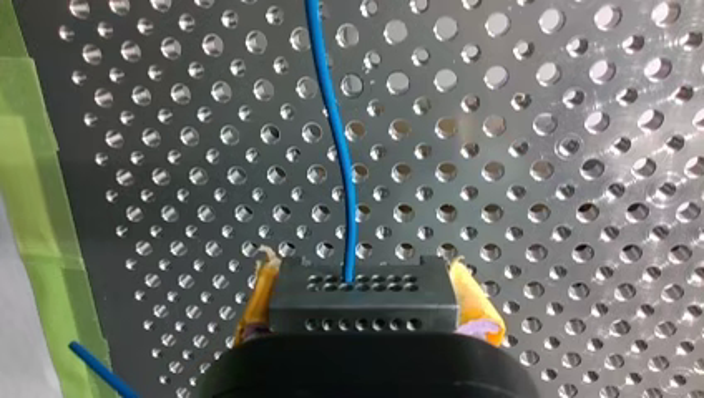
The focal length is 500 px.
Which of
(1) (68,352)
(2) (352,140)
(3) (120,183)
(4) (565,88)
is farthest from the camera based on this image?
(1) (68,352)

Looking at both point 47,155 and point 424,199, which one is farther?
point 47,155

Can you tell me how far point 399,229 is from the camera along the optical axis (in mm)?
239

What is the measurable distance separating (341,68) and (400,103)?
30 mm

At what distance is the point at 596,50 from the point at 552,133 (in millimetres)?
35

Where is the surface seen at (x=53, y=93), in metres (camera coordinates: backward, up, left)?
(-0.242, 0.058, 0.145)

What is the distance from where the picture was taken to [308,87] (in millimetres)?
220

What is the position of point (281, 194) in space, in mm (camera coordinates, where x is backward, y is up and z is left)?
(-243, 9, 35)

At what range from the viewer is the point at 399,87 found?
0.213 metres

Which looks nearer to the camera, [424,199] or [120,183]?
[424,199]

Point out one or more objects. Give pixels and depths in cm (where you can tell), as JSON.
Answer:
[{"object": "table", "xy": [538, 166], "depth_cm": 21.7}, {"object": "black connector", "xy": [399, 319]}, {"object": "thin blue cable", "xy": [341, 156]}]

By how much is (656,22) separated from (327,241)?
0.164 metres

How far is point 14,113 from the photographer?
250 mm

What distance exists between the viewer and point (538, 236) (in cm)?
22.9

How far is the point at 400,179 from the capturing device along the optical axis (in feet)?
0.756

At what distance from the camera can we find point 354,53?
210mm

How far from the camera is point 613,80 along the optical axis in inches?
7.79

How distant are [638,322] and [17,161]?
0.321m
